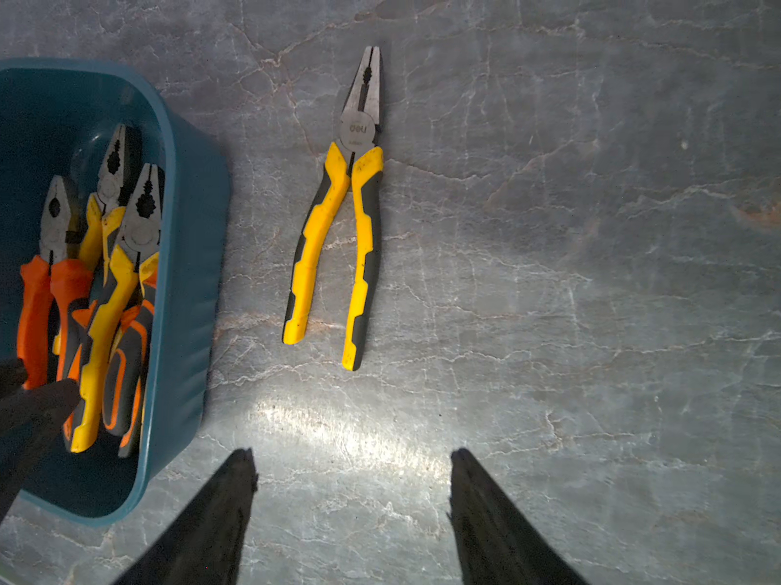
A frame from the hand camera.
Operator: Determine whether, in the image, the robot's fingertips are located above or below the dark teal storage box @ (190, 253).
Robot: In the image, the robot's fingertips are below the dark teal storage box @ (190, 253).
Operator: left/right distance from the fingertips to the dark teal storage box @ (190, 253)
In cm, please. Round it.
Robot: It comes to 9 cm left.
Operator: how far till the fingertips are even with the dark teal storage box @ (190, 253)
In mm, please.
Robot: The dark teal storage box @ (190, 253) is 113 mm ahead.
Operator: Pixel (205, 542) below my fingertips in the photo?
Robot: Yes.
